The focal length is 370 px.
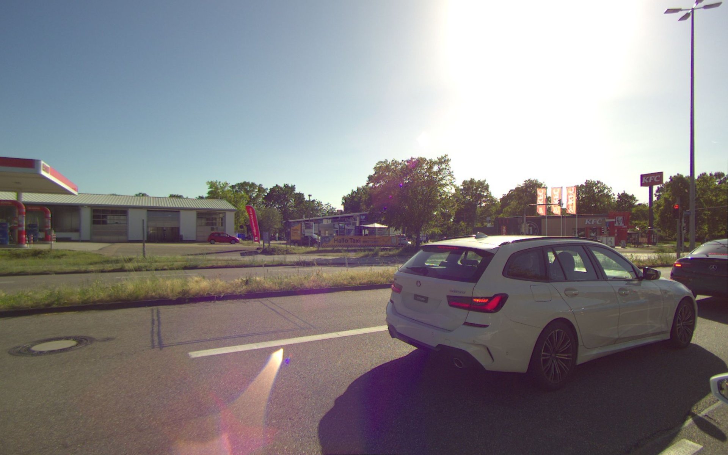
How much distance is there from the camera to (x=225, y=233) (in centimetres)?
4889

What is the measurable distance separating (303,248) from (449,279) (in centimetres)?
2933

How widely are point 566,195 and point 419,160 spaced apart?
35.7 m

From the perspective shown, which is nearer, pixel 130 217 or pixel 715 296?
pixel 715 296

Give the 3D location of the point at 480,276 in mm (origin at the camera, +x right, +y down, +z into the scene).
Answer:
(1043, 412, 3424)

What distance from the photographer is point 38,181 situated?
32.6m

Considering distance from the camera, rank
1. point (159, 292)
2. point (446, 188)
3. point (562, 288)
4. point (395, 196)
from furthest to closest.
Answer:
point (446, 188) → point (395, 196) → point (159, 292) → point (562, 288)

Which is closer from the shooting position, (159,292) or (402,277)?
(402,277)

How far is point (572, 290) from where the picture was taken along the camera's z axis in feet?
12.5

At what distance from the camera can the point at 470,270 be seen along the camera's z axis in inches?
139

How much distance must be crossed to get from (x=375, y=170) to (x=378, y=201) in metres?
4.43

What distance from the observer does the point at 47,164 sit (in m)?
28.2

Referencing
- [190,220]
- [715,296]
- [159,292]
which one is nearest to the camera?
[159,292]

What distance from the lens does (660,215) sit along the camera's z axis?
195ft

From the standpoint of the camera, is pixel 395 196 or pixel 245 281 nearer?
pixel 245 281

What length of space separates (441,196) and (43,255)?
90.5ft

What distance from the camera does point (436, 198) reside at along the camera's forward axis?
32533 mm

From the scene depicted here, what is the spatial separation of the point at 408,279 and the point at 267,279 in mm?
6009

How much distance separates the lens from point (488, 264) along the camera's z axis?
139 inches

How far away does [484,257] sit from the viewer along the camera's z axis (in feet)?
11.9

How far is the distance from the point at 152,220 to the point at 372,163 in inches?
1315

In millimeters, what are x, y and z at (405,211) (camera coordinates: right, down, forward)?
(3421, -1606, 32707)

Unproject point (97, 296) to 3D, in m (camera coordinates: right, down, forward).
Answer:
(-5.14, 1.22, 7.12)
